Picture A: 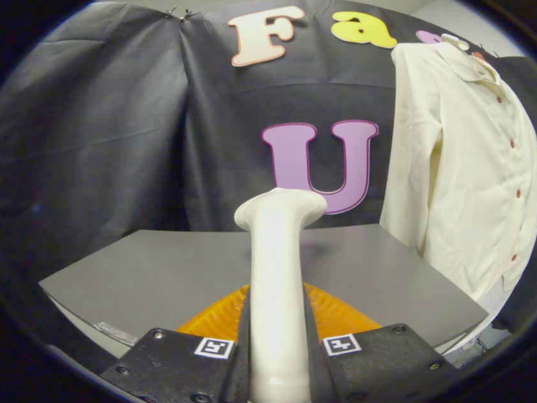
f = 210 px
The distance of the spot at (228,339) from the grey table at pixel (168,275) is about 0.192 m.
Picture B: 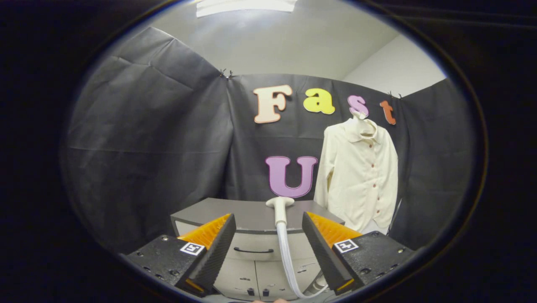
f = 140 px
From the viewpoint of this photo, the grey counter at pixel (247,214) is 0.427 m away.
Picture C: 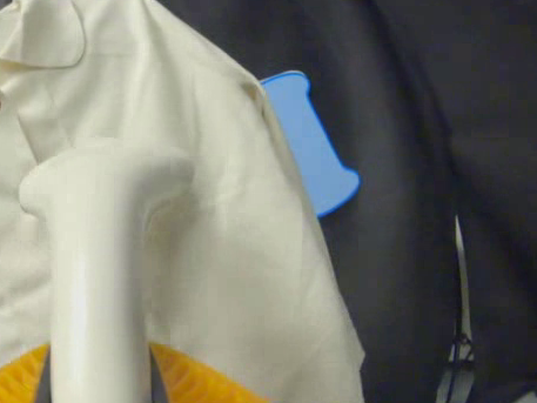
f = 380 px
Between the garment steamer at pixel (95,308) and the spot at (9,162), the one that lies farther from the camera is the spot at (9,162).
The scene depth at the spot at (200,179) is 0.295 m.
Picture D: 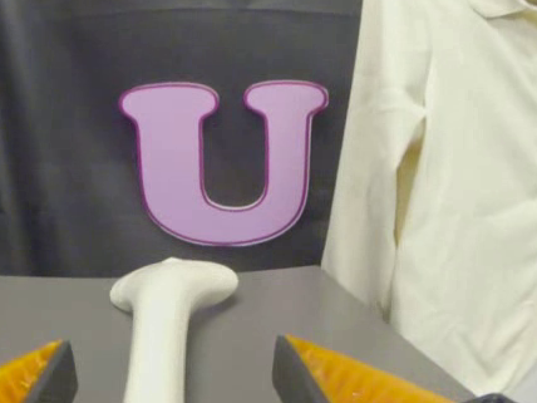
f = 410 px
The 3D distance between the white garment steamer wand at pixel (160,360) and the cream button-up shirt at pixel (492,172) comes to 0.312 m.
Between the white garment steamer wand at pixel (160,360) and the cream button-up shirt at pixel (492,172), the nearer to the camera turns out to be the white garment steamer wand.
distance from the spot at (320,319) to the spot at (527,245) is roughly 0.223 m
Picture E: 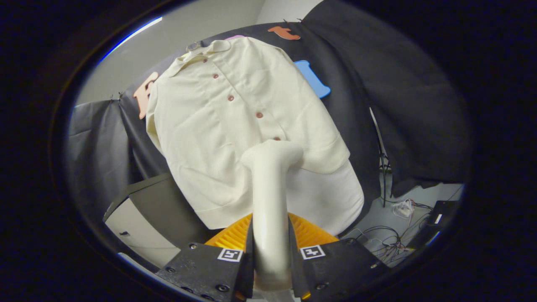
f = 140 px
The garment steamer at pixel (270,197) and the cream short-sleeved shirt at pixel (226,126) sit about 0.215 m from each other.
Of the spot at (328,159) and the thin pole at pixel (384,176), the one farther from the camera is the thin pole at pixel (384,176).
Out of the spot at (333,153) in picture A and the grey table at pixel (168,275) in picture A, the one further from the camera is the spot at (333,153) in picture A.
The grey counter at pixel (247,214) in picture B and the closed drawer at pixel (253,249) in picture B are 0.148 m apart.
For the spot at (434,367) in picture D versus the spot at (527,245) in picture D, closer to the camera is the spot at (434,367) in picture D.
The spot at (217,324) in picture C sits 0.267 m from the camera.
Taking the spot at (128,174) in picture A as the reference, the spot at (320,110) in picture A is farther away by 0.092 m.
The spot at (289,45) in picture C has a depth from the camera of 0.758 m.
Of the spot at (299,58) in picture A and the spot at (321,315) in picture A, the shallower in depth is the spot at (321,315) in picture A.
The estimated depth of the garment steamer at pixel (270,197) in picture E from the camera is 0.129 m.
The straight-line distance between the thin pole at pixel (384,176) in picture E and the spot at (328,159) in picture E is 1.069 m.
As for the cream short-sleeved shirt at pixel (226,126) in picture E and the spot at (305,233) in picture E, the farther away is the cream short-sleeved shirt at pixel (226,126) in picture E.
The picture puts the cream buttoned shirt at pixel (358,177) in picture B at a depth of 0.475 m.
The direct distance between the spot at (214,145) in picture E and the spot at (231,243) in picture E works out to 0.238 m.
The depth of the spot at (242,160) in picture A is 0.588 m.
